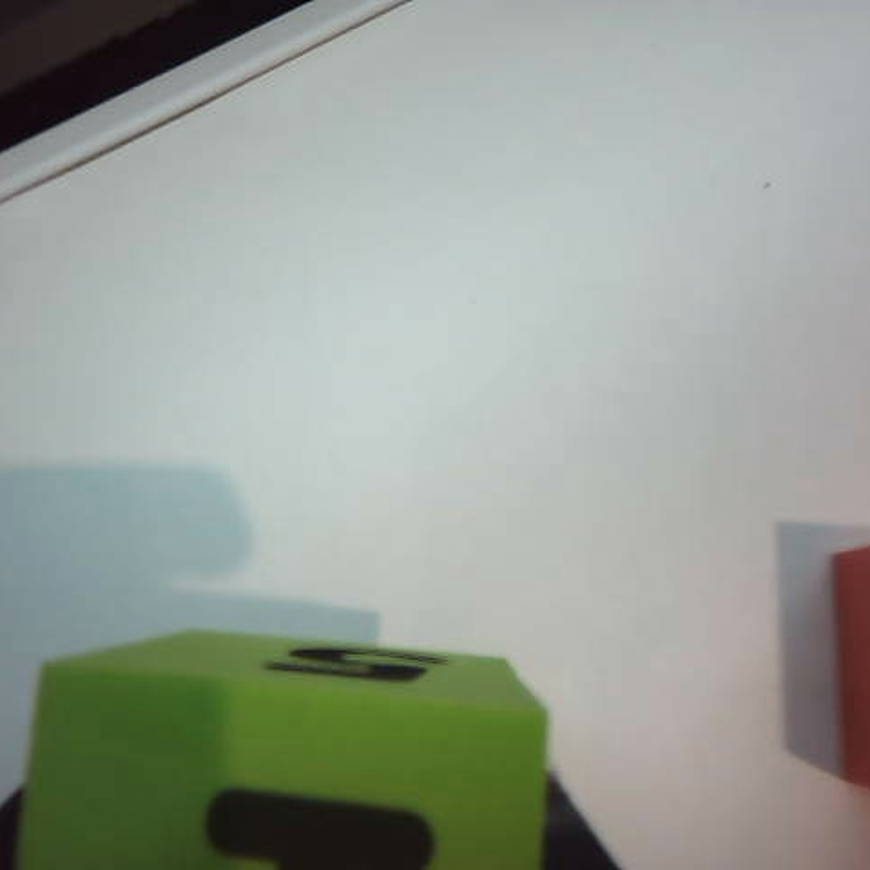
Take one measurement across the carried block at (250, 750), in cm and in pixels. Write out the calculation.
Physical size ≈ 4.8 cm
Edge pixels: (31, 750), (546, 750)
Size in the image = 546 − 31 = 515 px
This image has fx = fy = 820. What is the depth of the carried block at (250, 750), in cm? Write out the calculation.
Depth = focal length × physical size ÷ size in the image = 820 × 4.8 ÷ 515 = 7.6 cm
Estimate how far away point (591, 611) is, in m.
0.192
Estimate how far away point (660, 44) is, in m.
0.225
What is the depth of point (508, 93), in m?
0.223
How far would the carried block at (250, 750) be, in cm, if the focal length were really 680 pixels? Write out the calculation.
Depth = focal length × physical size ÷ size in the image = 680 × 4.8 ÷ 515 = 6.3 cm
